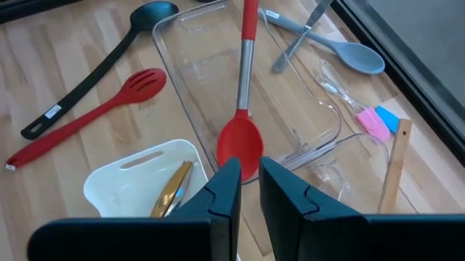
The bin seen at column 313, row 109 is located 330 mm from the end effector's fingertips.
